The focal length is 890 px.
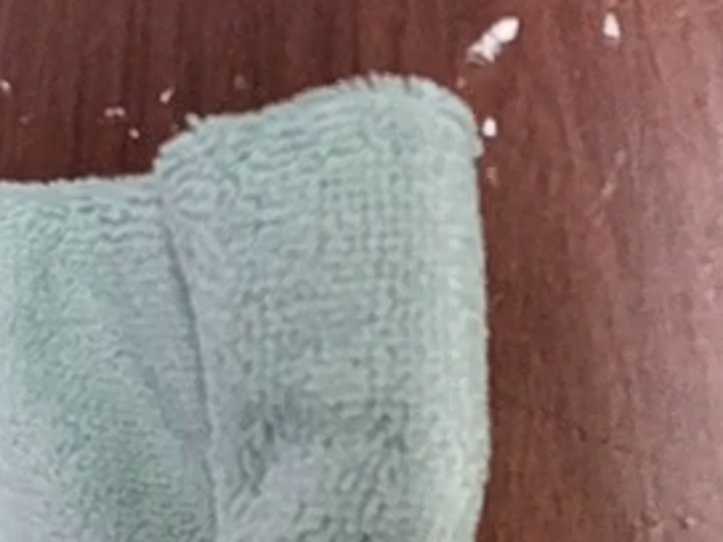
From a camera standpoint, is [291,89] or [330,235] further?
[291,89]

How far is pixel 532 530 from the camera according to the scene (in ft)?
0.36

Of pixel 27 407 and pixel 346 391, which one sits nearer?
pixel 346 391

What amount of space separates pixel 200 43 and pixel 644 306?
0.256 ft

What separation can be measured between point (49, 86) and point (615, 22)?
9.2 centimetres

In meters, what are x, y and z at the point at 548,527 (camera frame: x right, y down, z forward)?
(0.024, 0.033, 0.110)

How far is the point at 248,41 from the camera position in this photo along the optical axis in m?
0.13

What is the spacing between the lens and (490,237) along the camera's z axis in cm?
11.9

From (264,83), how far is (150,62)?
0.02m

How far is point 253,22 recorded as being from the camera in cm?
13.4

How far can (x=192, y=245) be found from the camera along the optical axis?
0.371 ft

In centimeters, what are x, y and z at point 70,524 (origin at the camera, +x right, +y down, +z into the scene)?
(-4.3, 3.8, 12.3)

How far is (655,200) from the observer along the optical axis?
0.373 feet

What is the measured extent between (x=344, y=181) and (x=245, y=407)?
0.096 feet

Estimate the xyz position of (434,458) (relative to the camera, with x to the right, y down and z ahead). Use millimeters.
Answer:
(8, 21, 97)

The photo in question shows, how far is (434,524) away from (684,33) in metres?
0.07

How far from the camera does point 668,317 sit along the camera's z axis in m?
0.11

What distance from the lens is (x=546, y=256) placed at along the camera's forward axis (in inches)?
4.58

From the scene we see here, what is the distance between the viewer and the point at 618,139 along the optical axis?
4.58 inches

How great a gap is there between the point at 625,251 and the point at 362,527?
0.163ft
